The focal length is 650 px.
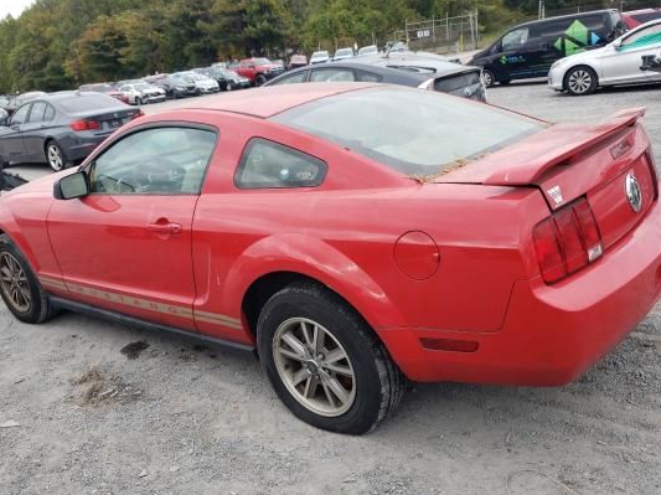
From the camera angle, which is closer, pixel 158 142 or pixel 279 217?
pixel 279 217

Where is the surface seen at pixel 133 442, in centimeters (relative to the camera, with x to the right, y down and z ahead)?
(-98, 97, 322)

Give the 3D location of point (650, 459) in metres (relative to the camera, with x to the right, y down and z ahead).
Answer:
(1.28, 0.85, 2.63)

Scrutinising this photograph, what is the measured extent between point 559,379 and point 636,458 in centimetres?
55

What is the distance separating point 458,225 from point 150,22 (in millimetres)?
78388

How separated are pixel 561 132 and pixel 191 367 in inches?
96.6

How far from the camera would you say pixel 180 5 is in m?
70.7

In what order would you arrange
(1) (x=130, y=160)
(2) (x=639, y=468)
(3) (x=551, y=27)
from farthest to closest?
(3) (x=551, y=27), (1) (x=130, y=160), (2) (x=639, y=468)

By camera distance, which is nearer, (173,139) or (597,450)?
(597,450)

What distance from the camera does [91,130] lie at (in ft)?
40.5

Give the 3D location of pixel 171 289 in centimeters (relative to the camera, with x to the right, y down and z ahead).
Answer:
(-87, 23, 355)

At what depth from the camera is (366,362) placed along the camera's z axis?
109 inches

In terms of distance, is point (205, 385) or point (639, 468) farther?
point (205, 385)

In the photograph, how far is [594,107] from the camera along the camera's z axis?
12522mm

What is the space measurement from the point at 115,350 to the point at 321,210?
2.18 metres

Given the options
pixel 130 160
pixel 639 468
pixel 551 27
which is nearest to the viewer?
pixel 639 468

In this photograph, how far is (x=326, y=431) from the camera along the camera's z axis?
310cm

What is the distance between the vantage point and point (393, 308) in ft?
8.58

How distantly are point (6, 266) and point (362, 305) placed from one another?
11.3 feet

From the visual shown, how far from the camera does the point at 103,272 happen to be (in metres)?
3.96

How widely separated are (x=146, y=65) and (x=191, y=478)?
78.3m

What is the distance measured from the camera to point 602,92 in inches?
576

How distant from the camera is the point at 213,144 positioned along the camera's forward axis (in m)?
3.36
